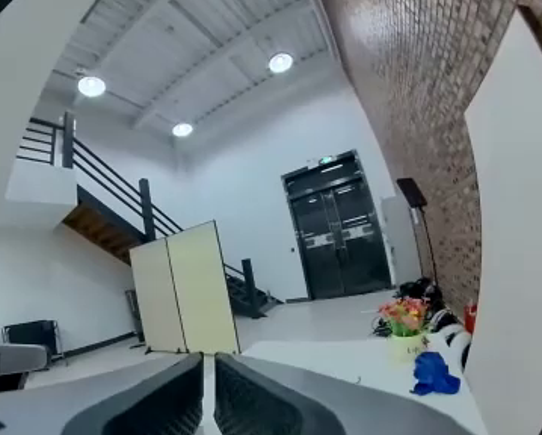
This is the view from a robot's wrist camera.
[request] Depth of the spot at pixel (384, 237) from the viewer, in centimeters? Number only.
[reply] 514.5
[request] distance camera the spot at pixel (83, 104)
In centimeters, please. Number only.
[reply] 423.6
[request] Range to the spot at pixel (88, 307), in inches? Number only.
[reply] 127.0
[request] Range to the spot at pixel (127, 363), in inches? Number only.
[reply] 98.2
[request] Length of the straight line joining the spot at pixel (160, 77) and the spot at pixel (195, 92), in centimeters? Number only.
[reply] 109.1
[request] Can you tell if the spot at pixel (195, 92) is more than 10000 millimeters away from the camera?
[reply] No.
